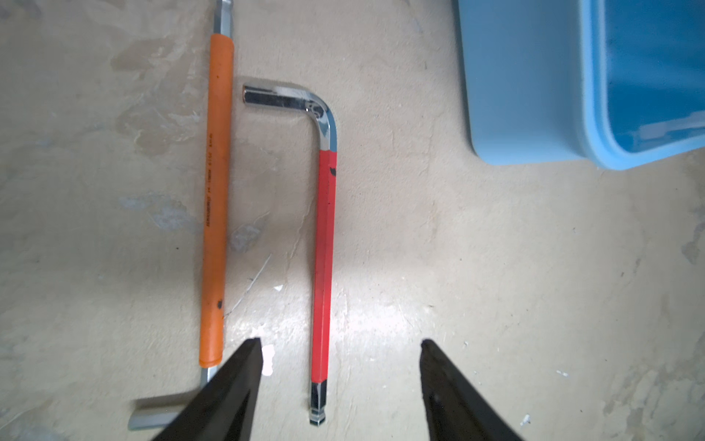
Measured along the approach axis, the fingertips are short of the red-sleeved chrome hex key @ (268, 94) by 8 centimeters.
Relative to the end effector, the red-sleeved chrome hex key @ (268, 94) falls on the left.
